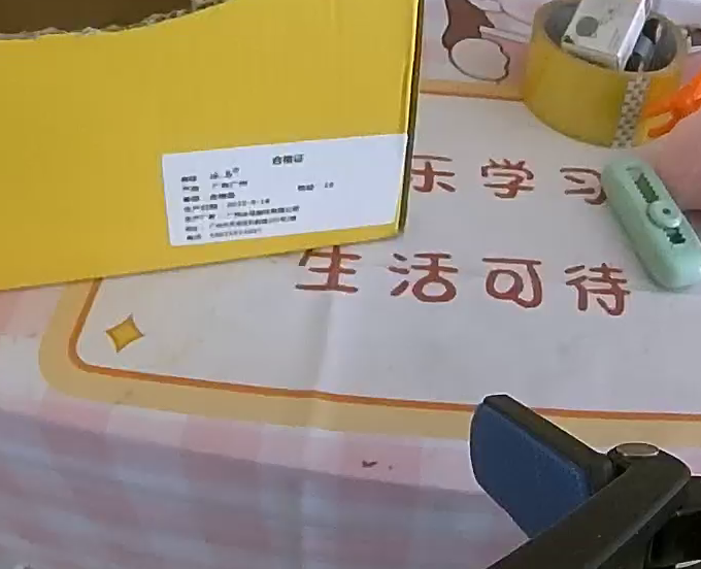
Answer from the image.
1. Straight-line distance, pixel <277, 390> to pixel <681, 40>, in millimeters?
278 mm.
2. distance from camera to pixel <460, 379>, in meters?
0.272 m.
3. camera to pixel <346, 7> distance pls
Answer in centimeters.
23.2 cm.
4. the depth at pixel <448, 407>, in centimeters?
26.4 cm.
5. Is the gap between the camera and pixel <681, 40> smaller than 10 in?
No.
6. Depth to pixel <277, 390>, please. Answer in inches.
10.4 in.
